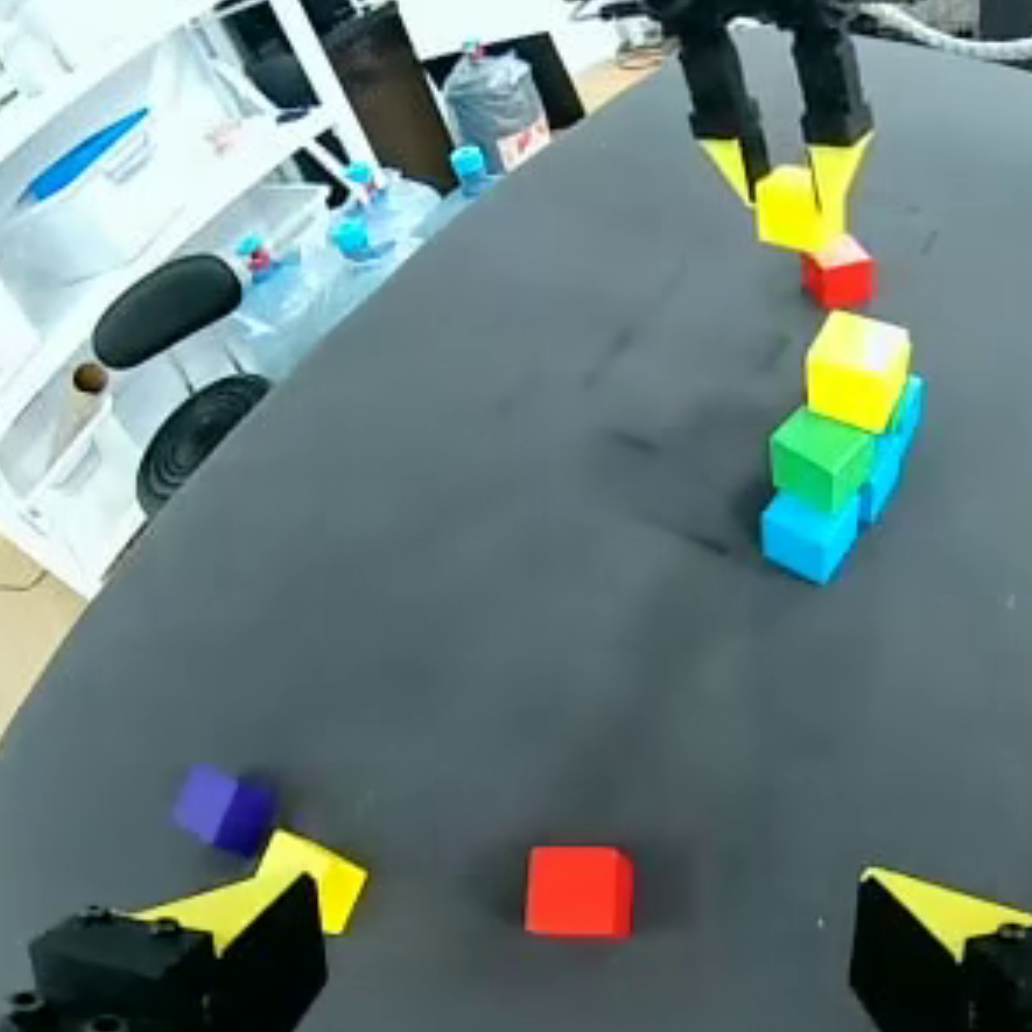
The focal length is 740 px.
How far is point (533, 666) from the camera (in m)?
0.312
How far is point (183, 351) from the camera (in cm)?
113.0
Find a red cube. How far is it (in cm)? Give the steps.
Location: (575, 883)
Endpoints: (529, 892), (631, 892)
Size in the image = 631 - 529 = 102 px
True size ≈ 3.4 cm
Distance from the camera = focal length × true size / size in the image = 740 × 3.4 / 102 = 24.7 cm
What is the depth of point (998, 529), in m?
0.289
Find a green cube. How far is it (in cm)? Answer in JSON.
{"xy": [816, 456], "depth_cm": 25.8}
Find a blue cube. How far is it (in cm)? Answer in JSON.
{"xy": [809, 540], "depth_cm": 27.8}
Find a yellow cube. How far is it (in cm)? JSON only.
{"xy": [855, 358], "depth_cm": 23.9}
